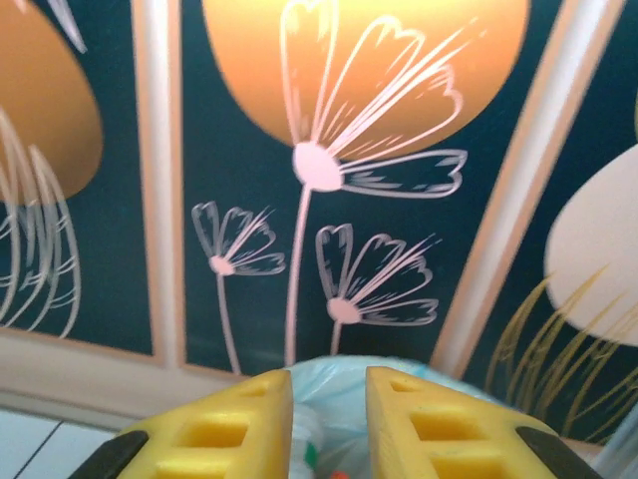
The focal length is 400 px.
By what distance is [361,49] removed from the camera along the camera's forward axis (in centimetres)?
33.3

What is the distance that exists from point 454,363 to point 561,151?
0.869 ft

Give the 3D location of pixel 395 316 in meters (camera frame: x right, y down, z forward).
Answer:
(0.088, 0.084, 0.453)

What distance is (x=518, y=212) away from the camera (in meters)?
0.381

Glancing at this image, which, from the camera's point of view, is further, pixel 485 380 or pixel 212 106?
pixel 485 380

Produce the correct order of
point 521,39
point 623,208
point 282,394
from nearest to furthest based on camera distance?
1. point 282,394
2. point 521,39
3. point 623,208

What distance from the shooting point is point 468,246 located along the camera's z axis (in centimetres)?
40.3

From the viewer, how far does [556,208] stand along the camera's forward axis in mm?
374

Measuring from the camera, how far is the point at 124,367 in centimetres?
54.3

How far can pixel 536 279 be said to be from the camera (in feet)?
1.349

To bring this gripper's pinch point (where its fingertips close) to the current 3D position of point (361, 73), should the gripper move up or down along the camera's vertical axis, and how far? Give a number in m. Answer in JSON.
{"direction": "up", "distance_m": 0.182}

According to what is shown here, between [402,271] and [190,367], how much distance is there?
313 mm

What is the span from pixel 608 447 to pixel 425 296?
32.8cm

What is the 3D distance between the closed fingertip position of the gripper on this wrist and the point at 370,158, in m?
0.307

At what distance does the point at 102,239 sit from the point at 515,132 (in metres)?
0.448

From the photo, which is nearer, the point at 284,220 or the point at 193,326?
the point at 284,220

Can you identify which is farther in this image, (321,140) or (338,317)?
(338,317)

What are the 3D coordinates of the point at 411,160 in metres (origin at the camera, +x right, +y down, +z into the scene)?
(0.087, -0.078, 0.370)

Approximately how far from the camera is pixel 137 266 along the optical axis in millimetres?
464

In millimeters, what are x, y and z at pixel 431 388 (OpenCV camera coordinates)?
(22, 29, 77)

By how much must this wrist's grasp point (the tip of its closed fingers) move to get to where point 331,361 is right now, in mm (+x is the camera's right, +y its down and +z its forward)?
(8, 59, 220)

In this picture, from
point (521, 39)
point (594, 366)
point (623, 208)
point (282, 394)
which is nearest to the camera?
point (282, 394)

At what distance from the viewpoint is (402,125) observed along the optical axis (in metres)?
0.357

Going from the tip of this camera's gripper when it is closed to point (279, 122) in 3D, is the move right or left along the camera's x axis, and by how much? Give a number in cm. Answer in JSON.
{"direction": "left", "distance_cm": 3.9}

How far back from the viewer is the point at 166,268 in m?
0.460

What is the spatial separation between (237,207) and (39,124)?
0.217m

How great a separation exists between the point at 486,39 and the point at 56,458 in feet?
2.212
